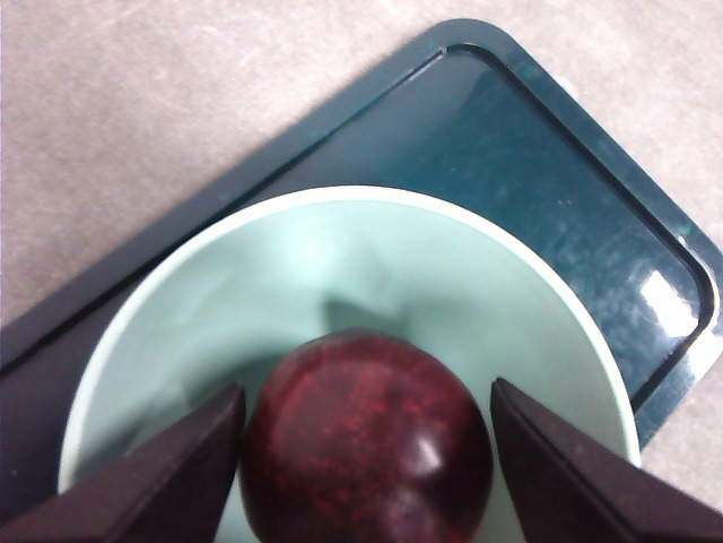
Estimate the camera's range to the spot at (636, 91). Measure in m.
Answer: 0.218 metres.
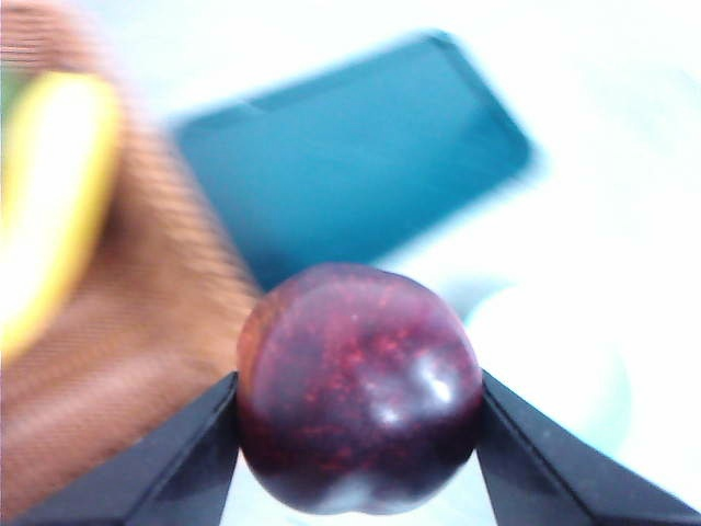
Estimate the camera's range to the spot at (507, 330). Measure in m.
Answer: 0.358 metres.
